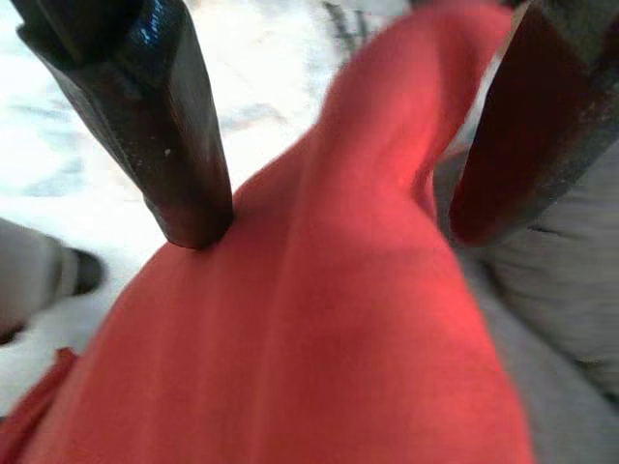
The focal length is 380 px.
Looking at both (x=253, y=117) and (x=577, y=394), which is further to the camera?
(x=253, y=117)

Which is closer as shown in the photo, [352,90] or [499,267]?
[352,90]

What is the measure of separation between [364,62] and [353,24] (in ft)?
2.848

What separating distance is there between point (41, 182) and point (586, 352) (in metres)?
0.684

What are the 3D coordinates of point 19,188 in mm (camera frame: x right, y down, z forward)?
(-407, -68, 526)

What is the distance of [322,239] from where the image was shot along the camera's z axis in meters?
0.062

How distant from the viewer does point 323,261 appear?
6.1 cm

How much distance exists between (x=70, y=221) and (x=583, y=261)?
613 mm

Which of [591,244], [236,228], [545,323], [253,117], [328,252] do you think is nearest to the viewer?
[328,252]

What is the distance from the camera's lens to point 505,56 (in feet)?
0.228

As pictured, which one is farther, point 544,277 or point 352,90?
point 544,277

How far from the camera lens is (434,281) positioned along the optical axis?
62mm

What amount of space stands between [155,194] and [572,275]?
319 millimetres

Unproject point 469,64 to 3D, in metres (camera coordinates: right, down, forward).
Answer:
(0.033, -0.036, 0.078)

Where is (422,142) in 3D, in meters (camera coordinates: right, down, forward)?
(0.022, -0.019, 0.075)

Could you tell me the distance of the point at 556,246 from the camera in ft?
0.948

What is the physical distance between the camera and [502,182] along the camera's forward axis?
0.072 m

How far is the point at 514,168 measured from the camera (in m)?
0.070

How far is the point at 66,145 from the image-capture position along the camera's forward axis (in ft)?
1.818

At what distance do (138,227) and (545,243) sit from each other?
53.0cm

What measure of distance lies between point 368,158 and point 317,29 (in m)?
0.831

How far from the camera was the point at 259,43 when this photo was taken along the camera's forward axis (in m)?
0.726

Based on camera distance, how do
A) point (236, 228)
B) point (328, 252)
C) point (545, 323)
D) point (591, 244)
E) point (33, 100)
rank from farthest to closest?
point (33, 100)
point (545, 323)
point (591, 244)
point (236, 228)
point (328, 252)
